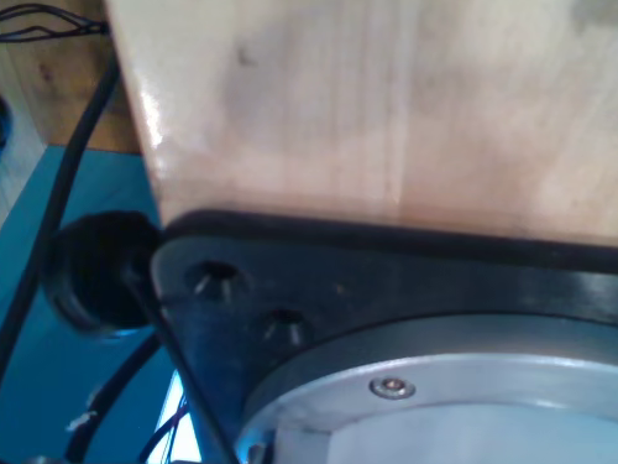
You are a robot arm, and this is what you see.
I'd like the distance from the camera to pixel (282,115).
Maybe 0.118 meters.
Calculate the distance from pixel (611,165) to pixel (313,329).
Somewhere around 0.063 meters.
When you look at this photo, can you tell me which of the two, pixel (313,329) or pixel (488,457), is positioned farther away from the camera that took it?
Pixel (313,329) sits farther back.
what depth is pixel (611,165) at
Looks like 0.117 meters.
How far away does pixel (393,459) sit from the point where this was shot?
Maybe 0.133 meters.
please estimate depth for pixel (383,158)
It's about 0.122 meters away.
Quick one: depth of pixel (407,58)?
Depth: 0.107 meters.
